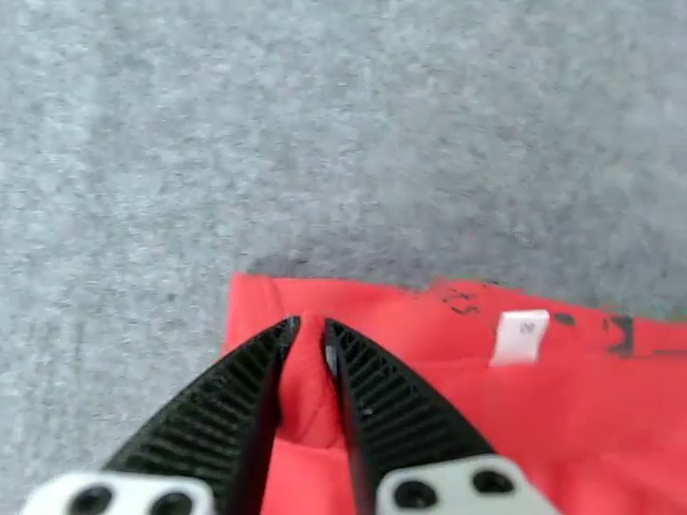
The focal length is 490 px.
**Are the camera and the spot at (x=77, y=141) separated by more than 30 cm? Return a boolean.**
False

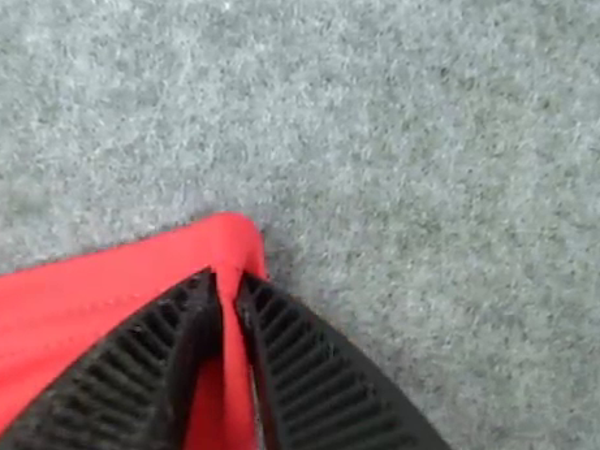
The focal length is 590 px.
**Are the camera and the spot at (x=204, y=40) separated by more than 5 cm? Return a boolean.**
True

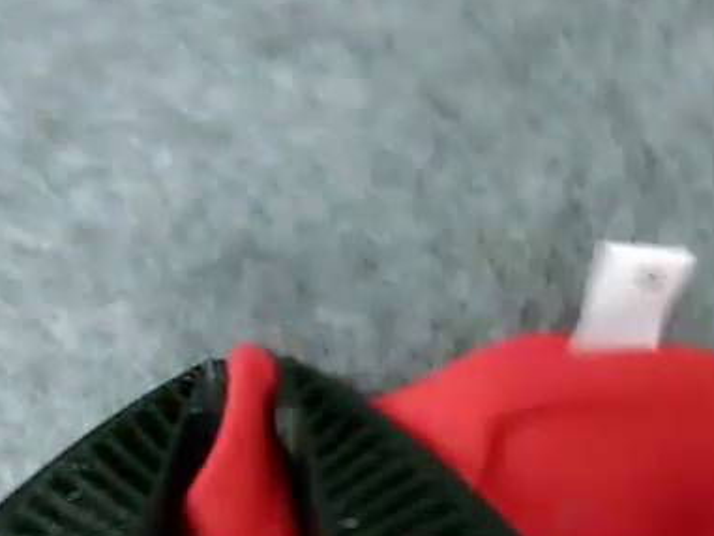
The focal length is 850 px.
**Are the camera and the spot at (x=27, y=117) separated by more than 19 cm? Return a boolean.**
False

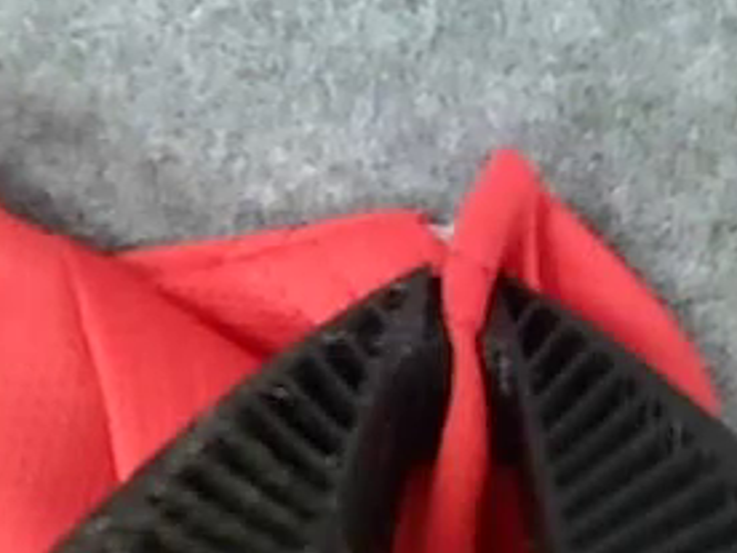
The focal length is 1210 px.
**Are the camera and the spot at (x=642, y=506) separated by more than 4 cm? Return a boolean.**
True

